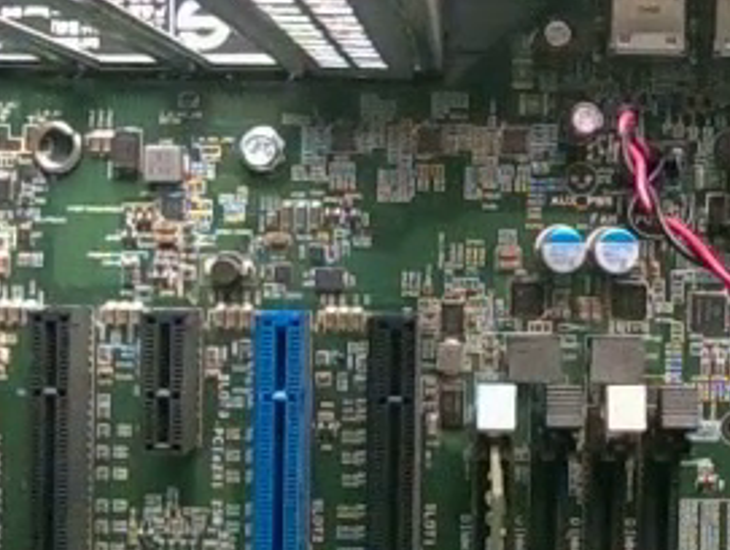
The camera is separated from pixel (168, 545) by 21 cm.
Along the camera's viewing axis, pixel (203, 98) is 20 cm out.
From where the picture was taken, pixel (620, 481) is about 19 cm away.
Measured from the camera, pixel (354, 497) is 20 cm away.
